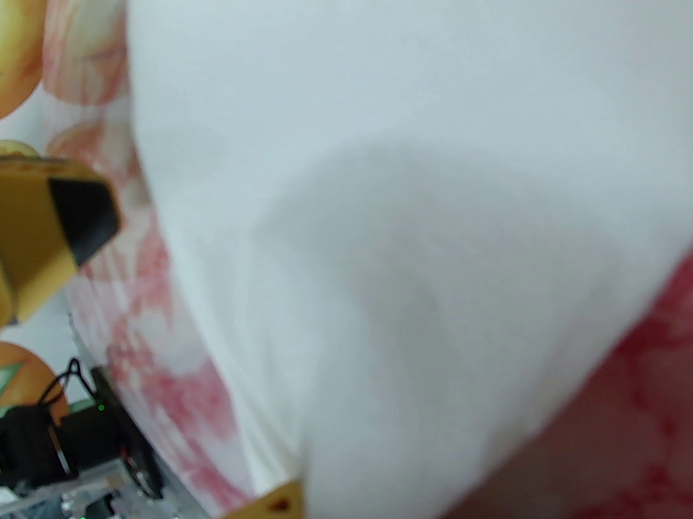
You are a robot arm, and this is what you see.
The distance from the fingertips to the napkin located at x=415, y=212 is sixty-nine millimetres.
